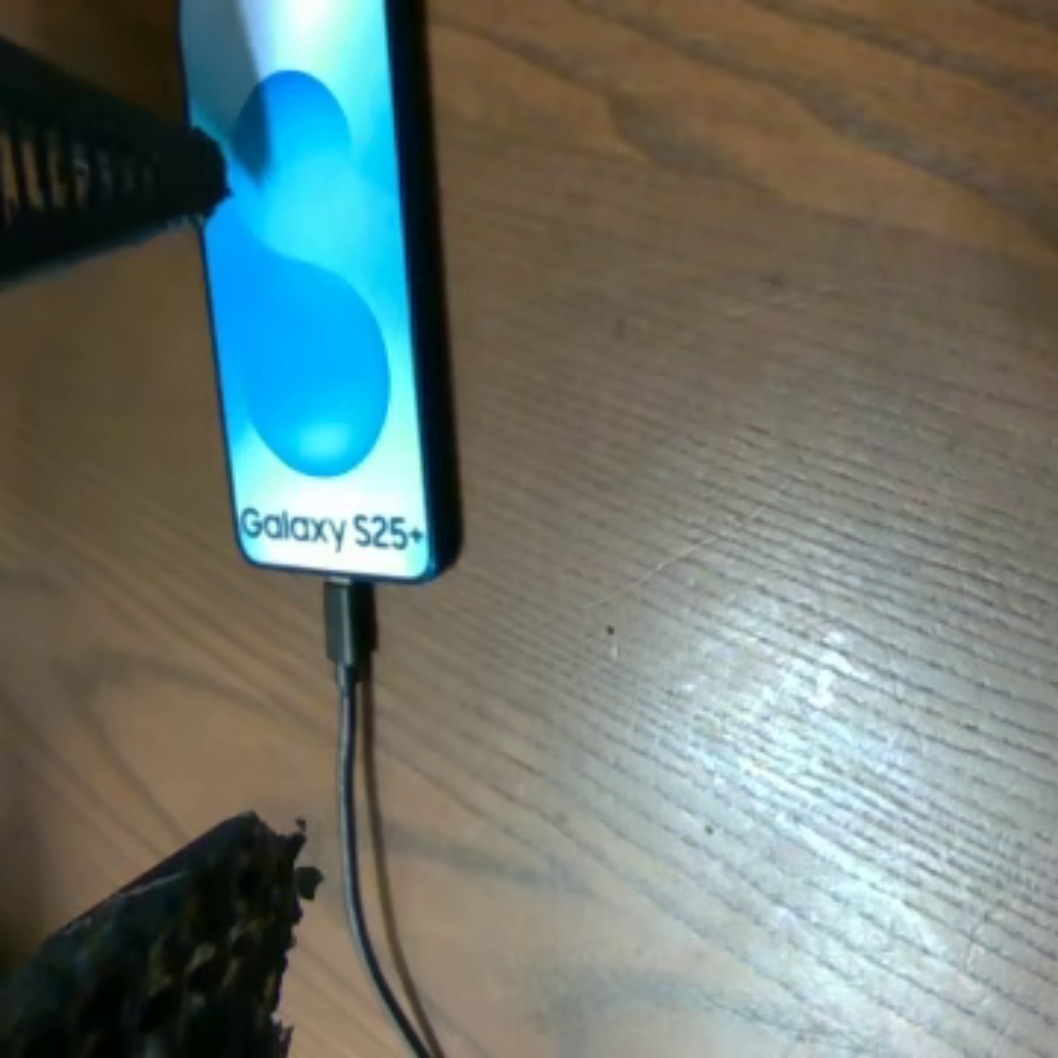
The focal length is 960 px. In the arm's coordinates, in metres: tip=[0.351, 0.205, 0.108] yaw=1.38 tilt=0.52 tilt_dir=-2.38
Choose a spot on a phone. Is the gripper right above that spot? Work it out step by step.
Phone: at (307, 69)
Where the gripper would land: (907, 625)
Error right in the picture: about -0.145 m
Error up in the picture: about 0.126 m
Picture right, in the arm's axes = (cos(yaw), sin(yaw)) = (cos(1.38), sin(1.38)) = (0.190, 0.982)
Picture up, in the arm's axes = (-sin(yaw), cos(yaw)) = (-0.982, 0.190)
Move = error right * picture right + error up * picture up = -0.145 * (0.190, 0.982) + 0.126 * (-0.982, 0.190) = (-0.151, -0.118) m
Target = tip + move = (0.351, 0.205) + (-0.151, -0.118) = (0.200, 0.087) m
Length of the move = sqrt((-0.151)^2 + (-0.118)^2) = 0.192 m
Lined up (within 0.02 m)? 0.192 >= 0.02, so no
